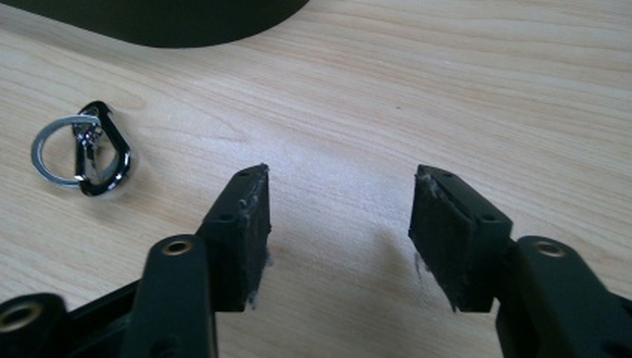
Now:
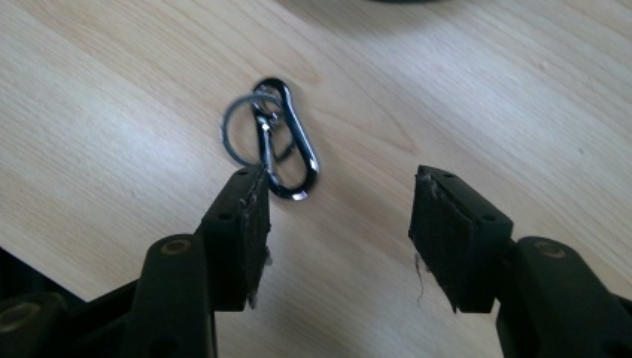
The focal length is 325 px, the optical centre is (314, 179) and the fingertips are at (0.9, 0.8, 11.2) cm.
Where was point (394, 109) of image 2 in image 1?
[220, 112]
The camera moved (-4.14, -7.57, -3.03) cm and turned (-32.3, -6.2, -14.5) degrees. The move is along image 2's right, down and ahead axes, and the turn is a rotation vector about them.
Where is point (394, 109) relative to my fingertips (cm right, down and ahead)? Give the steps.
Match in image 1: (220, 112)
Lens distortion: small
Without the rotation = (220, 112) rotated by (32.3, 6.2, 14.5) degrees = (285, -155)
Disparity in y = -155 − 109 = -264 px
Pixels from centre = -155 − 179 = -334 px
Depth = (focal length × move down − pixels from centre × move ahead) ÷ disparity = (325 × (-7.57) − (-334) × (-3.03)) ÷ (-264) = (-2460.25 − 1012.02) ÷ (-264) = -3472.27 ÷ (-264) = 13.2 cm
Right of the camera = (x − centre x) × depth ÷ focal length = (394 − 314) × 13.2 ÷ 325 = 3.2 cm
Down from the camera = (y − centre y) × depth ÷ focal length = (109 − 179) × 13.2 ÷ 325 = -2.8 cm
From the fingertips = (right, down, depth) − fingertips = (3.2, -2.8, 13.2) − (0.9, 0.8, 11.2) = (2.3, -3.6, 2.0) cm
Would the fingertips close on that exact spot? no
